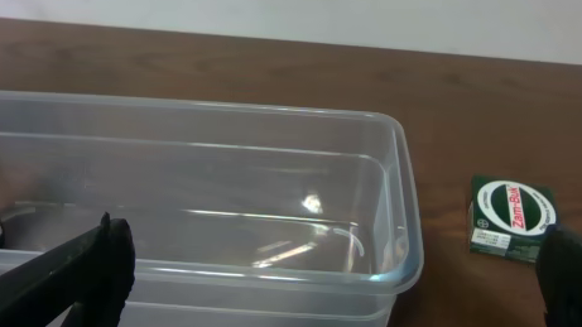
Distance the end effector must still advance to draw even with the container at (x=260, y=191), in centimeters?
About 18.0 cm, forward only.
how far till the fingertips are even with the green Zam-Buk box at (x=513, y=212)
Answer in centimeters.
Roughly 16.8 cm.
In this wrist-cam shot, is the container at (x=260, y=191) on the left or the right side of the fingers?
From what I can see, left.
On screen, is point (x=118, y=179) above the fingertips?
Yes.
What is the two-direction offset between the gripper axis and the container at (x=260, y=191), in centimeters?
Aligning the claw with the container at (x=260, y=191) in the gripper frame takes 5.6 cm left and 11.4 cm down.
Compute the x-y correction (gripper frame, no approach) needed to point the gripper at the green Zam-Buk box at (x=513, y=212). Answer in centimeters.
It's 13.0 cm right and 12.4 cm down in the gripper's frame.
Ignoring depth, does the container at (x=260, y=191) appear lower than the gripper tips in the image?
No.
